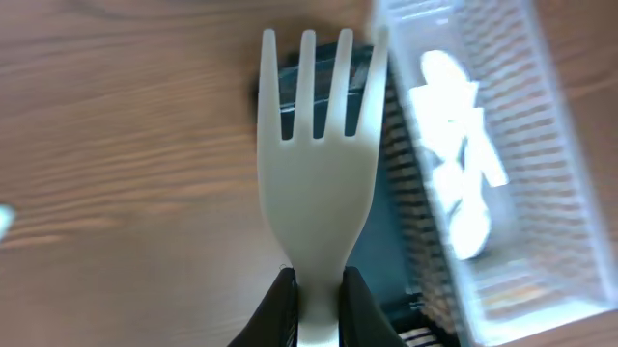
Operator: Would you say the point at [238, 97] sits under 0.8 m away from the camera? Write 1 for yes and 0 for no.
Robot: 1
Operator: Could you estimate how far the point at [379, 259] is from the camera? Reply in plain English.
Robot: I'd estimate 0.343 m.
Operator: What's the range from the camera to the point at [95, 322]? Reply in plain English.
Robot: The depth is 0.329 m.
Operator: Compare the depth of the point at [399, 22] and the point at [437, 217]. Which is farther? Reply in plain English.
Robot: The point at [399, 22] is the more distant one.
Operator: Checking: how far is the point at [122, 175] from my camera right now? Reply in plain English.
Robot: Maybe 0.339 m.
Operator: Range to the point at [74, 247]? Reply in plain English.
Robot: Around 0.332 m.
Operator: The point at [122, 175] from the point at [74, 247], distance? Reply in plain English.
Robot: 0.090 m or so.
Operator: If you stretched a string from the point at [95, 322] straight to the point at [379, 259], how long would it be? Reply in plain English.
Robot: 0.310 m
